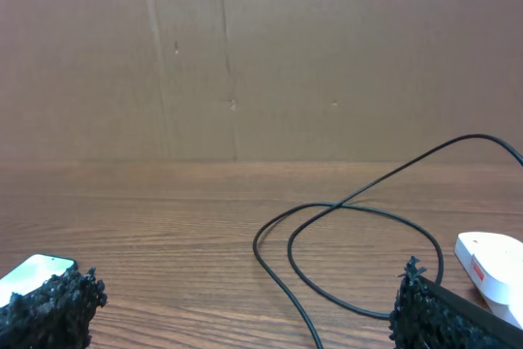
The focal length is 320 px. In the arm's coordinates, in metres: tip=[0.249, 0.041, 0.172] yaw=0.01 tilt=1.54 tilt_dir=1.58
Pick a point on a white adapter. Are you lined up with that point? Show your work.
White adapter: pixel (516, 281)
Where the gripper would land, going straight down: below the image
Error right in the image ≈ 0.212 m
Error up in the image ≈ 0.123 m
Image right, in the arm's axes = (cos(yaw), sin(yaw)) = (cos(0.01), sin(0.01)) = (1.000, 0.010)
Image up, in the arm's axes = (-sin(yaw), cos(yaw)) = (-0.010, 1.000)
Move = error right × image right + error up × image up = 0.212 × (1.000, 0.010) + 0.123 × (-0.010, 1.000) = (0.211, 0.125) m
Goal = tip + move = (0.249, 0.041) + (0.211, 0.125) = (0.460, 0.166) m
Distance to move = √(0.211² + 0.125²) = 0.245 m
Lined up (within 0.02 m)? 0.245 ≥ 0.02, so no
